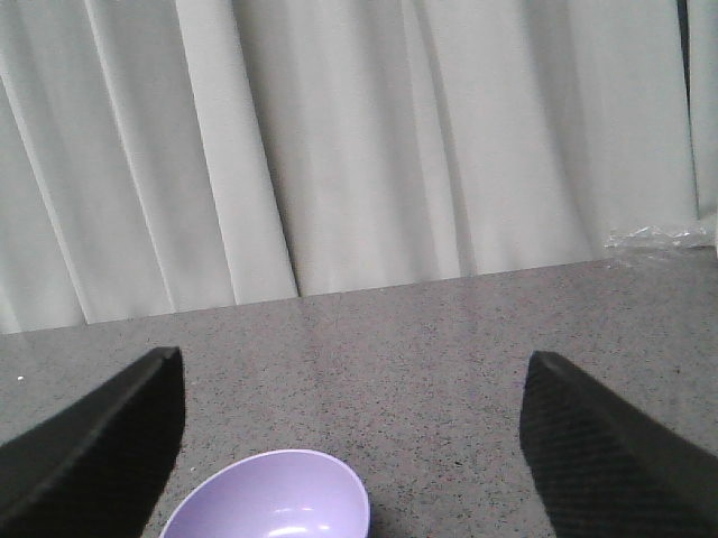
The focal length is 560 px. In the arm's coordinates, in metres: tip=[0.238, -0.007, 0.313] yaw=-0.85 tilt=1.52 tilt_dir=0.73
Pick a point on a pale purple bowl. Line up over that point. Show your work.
Pale purple bowl: at (290, 493)
Going straight down, the gripper lands: below the picture
Offset right in the picture ≈ -0.087 m
Offset up in the picture ≈ 0.201 m
Picture right, in the arm's axes = (cos(yaw), sin(yaw)) = (cos(-0.85), sin(-0.85)) = (0.660, -0.751)
Picture up, in the arm's axes = (-sin(yaw), cos(yaw)) = (0.751, 0.660)
Move = offset right × picture right + offset up × picture up = -0.087 × (0.660, -0.751) + 0.201 × (0.751, 0.660) = (0.094, 0.198) m
Goal = tip + move = (0.238, -0.007) + (0.094, 0.198) = (0.332, 0.191) m
Length of the move = √(0.094² + 0.198²) = 0.219 m
Already lined up (within 0.02 m)? 0.219 ≥ 0.02, so no
